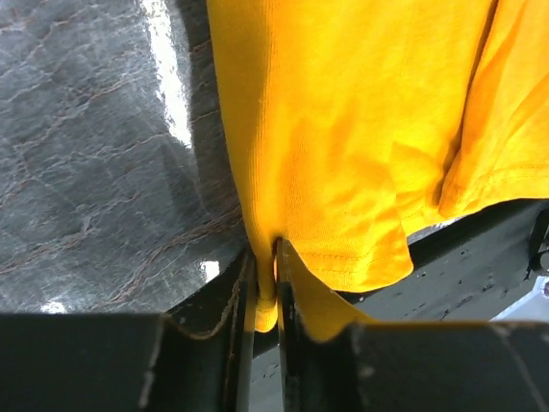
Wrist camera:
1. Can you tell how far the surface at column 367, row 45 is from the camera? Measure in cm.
13.0 cm.
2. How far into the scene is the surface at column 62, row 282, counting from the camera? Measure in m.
0.116 m.
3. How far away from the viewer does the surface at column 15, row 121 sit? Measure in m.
0.092 m.
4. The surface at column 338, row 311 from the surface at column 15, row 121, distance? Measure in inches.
3.6 in.
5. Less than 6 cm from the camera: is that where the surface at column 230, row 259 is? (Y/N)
N.
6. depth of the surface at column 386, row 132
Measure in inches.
5.9 in.
